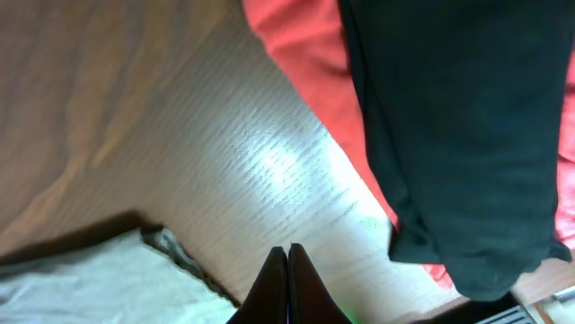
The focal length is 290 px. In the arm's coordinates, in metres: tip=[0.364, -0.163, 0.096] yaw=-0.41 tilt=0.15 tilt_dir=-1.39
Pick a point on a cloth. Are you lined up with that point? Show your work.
Cloth: at (296, 25)
Going straight down, the gripper lands at: (271, 124)
Error right in the picture ~ 0.014 m
Error up in the picture ~ 0.060 m
Picture right, in the arm's axes = (cos(yaw), sin(yaw)) = (cos(-0.41), sin(-0.41)) = (0.917, -0.399)
Picture up, in the arm's axes = (-sin(yaw), cos(yaw)) = (0.399, 0.917)
Move = error right * picture right + error up * picture up = 0.014 * (0.917, -0.399) + 0.060 * (0.399, 0.917) = (0.037, 0.049) m
Target = tip + move = (0.364, -0.163) + (0.037, 0.049) = (0.401, -0.114) m
Length of the move = sqrt(0.037**2 + 0.049**2) = 0.061 m
Lined up (within 0.02 m)? 0.061 >= 0.02, so no
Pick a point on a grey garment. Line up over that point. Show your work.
Grey garment: at (114, 283)
Going straight down, the gripper lands at: (271, 124)
Error right in the picture ~ -0.149 m
Error up in the picture ~ -0.157 m
Picture right, in the arm's axes = (cos(yaw), sin(yaw)) = (cos(-0.41), sin(-0.41)) = (0.917, -0.399)
Picture up, in the arm's axes = (-sin(yaw), cos(yaw)) = (0.399, 0.917)
Move = error right * picture right + error up * picture up = -0.149 * (0.917, -0.399) + (-0.157) * (0.399, 0.917) = (-0.199, -0.085) m
Target = tip + move = (0.364, -0.163) + (-0.199, -0.085) = (0.165, -0.248) m
Length of the move = sqrt((-0.199)**2 + (-0.085)**2) = 0.216 m
Lined up before moving (within 0.02 m)? 0.216 >= 0.02, so no
